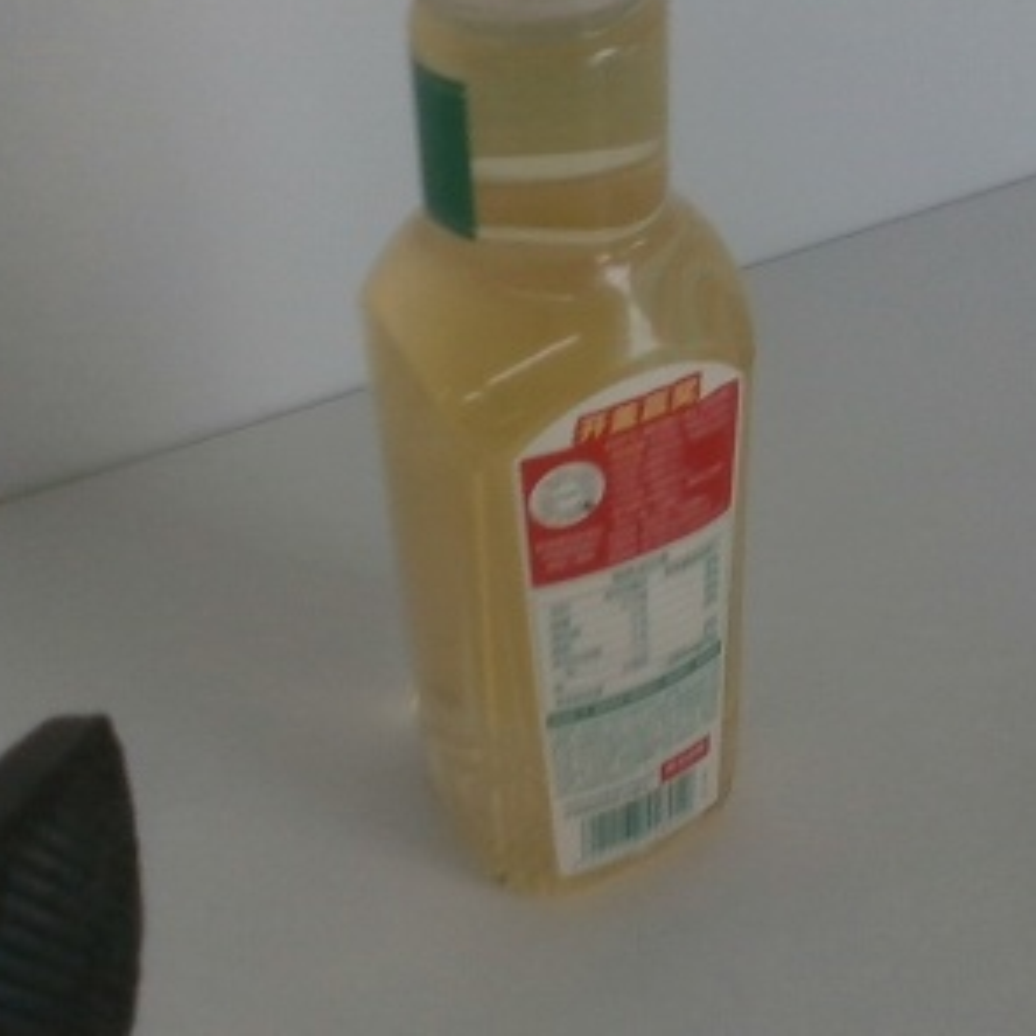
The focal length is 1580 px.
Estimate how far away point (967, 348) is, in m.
0.46
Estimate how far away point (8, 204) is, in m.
0.39
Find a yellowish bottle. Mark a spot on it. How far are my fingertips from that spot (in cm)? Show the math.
Where the fingertips would meet: at (632, 796), depth ≈ 11.9 cm
Yellowish bottle: at (554, 299), depth ≈ 24.2 cm
Ahead = object depth - fingertip depth = 24.2 - 11.9 = 12.3 cm
Right of the fingertips ≈ -0.8 cm
Down from the fingertips ≈ -4.6 cm
Distance = √(ahead² + right² + down²) = √(12.3² + (-0.8)² + (-4.6)²) = 13.2 cm
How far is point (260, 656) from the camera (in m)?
0.38
